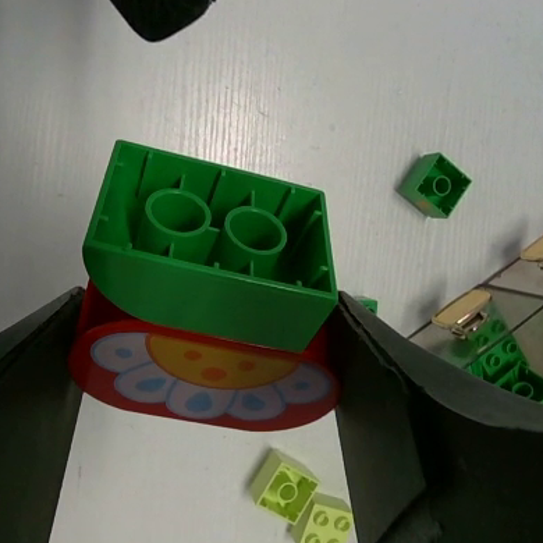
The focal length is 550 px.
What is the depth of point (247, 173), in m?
0.119
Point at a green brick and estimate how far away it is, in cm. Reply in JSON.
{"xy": [283, 486], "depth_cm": 34.9}
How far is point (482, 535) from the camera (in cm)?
6.2
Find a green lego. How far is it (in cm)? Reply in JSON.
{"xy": [202, 247], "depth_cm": 10.7}
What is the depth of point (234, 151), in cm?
35.0
